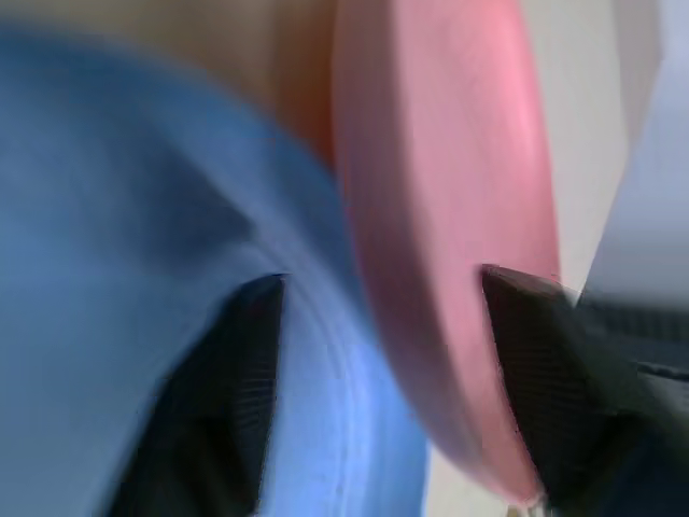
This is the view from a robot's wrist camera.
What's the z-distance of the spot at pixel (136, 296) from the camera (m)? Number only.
0.092

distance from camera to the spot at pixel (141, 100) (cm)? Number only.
8.6

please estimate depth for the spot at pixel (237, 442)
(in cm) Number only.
6.5

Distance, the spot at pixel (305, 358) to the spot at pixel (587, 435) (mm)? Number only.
81

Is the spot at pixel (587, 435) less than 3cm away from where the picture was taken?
No

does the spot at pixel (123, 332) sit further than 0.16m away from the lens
No

